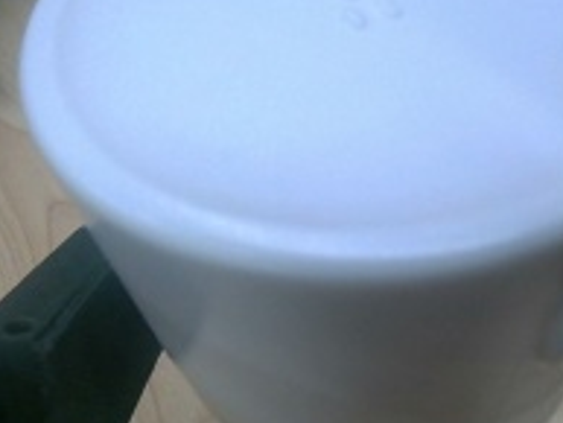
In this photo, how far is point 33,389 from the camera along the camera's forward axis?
6.6cm

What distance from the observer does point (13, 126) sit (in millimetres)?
238

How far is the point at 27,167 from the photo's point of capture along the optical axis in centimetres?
22.1

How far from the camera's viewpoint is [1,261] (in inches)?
7.74
